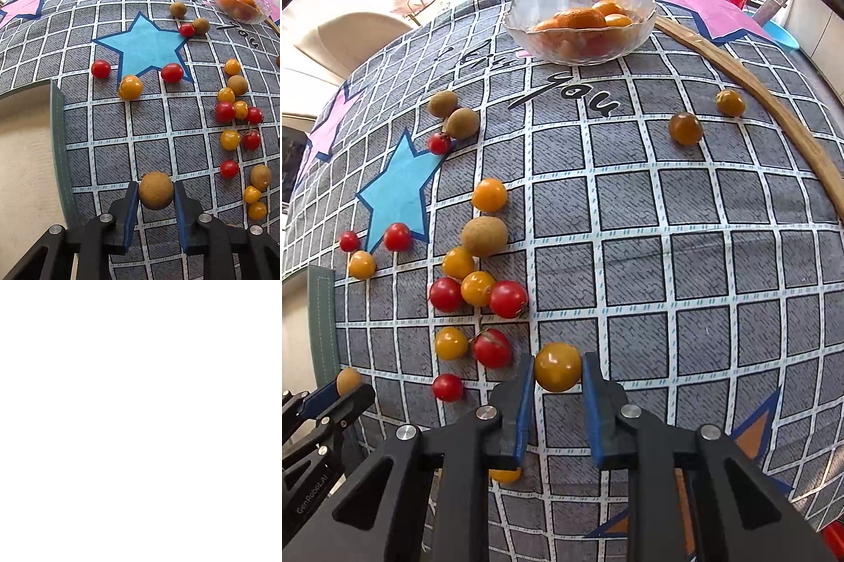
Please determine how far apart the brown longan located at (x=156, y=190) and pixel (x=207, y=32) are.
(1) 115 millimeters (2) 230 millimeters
2
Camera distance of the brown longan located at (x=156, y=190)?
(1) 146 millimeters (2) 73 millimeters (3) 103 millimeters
3
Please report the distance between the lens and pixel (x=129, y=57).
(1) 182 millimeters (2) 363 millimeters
1
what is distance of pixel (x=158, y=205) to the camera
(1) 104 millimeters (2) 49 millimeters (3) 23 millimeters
1
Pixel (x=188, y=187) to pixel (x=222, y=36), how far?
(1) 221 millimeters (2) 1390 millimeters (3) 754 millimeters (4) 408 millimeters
1
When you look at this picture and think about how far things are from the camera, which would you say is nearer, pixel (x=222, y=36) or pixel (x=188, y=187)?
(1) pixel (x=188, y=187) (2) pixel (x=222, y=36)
1
